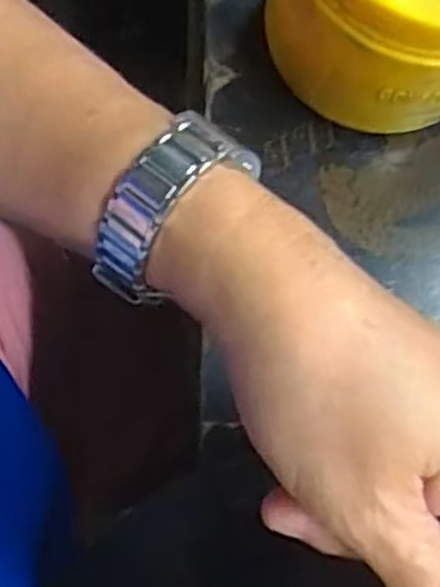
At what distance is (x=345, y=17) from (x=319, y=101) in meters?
0.054

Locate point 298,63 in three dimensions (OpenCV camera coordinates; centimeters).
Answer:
(3.0, -8.9, 30.5)

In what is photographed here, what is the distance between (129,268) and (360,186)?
0.142m

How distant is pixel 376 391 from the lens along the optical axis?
18.7cm

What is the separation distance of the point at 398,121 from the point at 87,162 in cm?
14.4

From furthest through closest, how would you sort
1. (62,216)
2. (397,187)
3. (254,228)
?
(397,187) > (62,216) > (254,228)

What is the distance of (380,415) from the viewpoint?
0.187 m

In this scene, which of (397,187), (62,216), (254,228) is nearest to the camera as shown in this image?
(254,228)

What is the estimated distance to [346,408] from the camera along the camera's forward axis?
0.188 m

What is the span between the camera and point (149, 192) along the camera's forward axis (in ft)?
0.678

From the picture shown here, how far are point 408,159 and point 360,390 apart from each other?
172 millimetres

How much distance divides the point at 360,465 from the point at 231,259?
0.187ft

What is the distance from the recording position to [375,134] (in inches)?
12.97

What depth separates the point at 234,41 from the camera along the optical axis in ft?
1.101

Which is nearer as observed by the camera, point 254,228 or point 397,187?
point 254,228

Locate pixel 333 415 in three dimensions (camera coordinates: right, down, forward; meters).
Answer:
(0.026, 0.028, 0.189)

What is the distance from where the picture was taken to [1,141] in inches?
8.82

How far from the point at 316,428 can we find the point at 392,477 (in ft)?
0.068

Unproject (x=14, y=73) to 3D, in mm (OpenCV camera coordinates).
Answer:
(-59, -64, 224)

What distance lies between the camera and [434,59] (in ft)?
0.868

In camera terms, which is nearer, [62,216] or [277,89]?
[62,216]

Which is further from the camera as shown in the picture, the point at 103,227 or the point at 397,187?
the point at 397,187

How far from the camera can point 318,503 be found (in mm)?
199
